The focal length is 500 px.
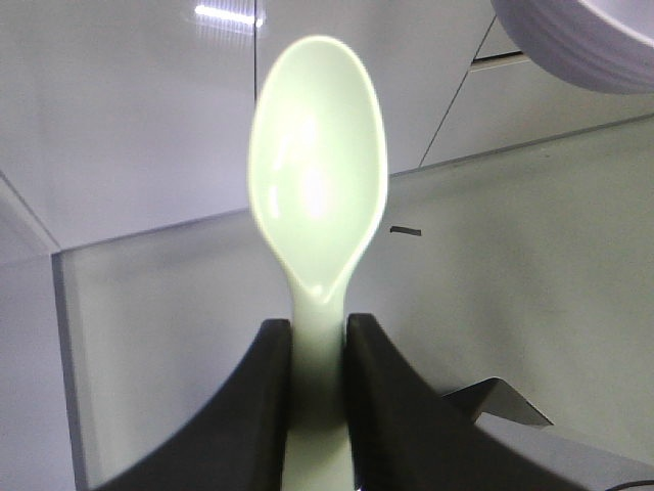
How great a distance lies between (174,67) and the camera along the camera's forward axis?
724 mm

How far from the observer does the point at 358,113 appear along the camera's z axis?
0.389ft

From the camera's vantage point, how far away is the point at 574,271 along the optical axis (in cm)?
127.5

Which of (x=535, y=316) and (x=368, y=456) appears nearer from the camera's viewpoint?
(x=368, y=456)

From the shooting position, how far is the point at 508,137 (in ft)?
4.285

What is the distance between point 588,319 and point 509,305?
0.621 ft

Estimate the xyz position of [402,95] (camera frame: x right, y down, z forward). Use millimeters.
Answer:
(167, -245, 975)

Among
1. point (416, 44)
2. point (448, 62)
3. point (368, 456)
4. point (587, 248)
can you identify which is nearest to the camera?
point (368, 456)

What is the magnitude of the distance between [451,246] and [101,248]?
33.20 inches

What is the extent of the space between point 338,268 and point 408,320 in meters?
1.087

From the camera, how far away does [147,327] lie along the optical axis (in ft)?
3.653

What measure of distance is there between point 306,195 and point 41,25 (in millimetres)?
621

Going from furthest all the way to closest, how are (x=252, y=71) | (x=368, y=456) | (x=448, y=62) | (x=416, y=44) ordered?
(x=448, y=62) > (x=416, y=44) > (x=252, y=71) > (x=368, y=456)

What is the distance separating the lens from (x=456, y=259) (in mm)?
1256

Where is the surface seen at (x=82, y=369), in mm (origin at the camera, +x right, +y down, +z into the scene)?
(-482, 304, 1057)

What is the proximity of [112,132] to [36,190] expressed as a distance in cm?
18.6

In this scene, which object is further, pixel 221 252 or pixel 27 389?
pixel 221 252

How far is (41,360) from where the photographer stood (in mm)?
925

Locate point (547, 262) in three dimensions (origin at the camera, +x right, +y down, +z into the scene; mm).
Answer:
(582, 98, 1278)

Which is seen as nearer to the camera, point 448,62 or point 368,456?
point 368,456

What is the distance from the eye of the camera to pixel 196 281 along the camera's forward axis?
116.9cm

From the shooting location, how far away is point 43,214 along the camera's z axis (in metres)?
0.922

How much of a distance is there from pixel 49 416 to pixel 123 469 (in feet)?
0.617
